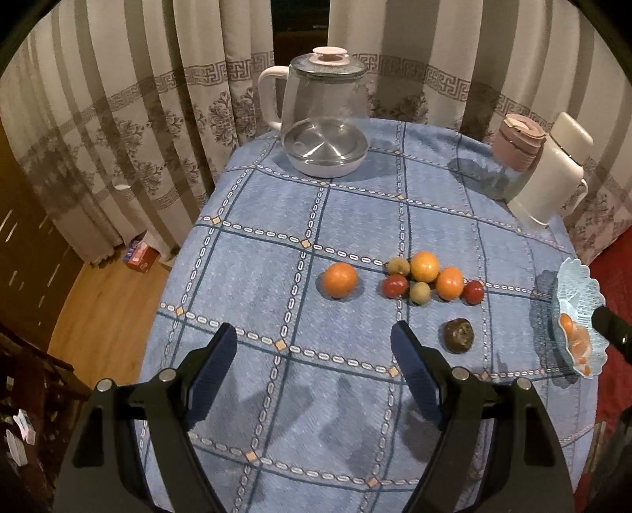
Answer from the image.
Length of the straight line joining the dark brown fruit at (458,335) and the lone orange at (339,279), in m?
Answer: 0.153 m
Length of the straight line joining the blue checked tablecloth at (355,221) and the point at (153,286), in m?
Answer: 1.188 m
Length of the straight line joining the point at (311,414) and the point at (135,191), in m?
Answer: 0.984 m
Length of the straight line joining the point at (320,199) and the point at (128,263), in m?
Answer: 1.256 m
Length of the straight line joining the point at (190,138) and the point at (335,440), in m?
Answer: 0.699 m
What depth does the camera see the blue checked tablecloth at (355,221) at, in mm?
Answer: 333 mm
